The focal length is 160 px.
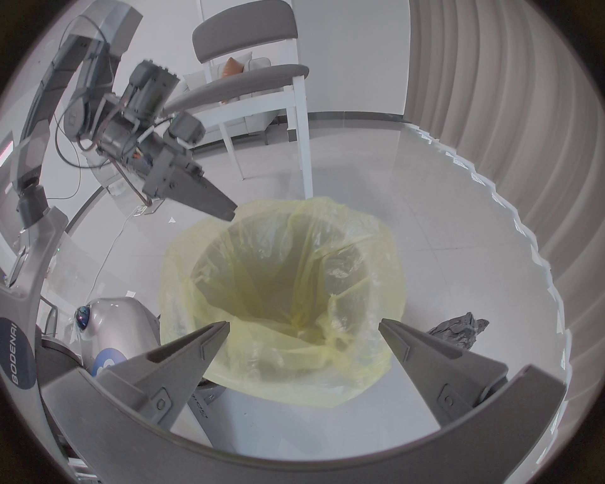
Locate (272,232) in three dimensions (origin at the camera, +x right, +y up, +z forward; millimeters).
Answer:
(-44, 14, 238)

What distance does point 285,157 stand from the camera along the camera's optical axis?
3.128ft

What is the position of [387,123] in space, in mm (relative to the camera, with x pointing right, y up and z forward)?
(923, 1281, 1404)

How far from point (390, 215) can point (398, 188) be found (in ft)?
0.65

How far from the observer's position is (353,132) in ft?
3.90

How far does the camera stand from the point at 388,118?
143.2cm

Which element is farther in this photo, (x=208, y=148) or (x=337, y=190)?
(x=208, y=148)

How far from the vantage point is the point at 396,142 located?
1.02 meters

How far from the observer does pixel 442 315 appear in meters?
0.31

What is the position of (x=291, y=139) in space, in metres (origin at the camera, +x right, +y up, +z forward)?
(-0.081, 0.793, 1.138)

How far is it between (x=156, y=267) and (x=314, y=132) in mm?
1460

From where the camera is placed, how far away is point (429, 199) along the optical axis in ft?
1.92

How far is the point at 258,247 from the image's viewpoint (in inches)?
9.59

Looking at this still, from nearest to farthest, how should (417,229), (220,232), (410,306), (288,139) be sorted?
(220,232), (410,306), (417,229), (288,139)

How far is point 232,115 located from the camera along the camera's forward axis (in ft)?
0.99

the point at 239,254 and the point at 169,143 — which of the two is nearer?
the point at 169,143

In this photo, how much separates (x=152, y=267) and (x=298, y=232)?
26.30 inches

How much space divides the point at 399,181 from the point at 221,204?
2.617 feet

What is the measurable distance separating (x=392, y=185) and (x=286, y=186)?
490 millimetres

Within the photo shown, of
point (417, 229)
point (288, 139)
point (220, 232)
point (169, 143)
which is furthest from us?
point (288, 139)

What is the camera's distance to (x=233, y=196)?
2.449ft

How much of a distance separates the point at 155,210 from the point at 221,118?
2.836 ft
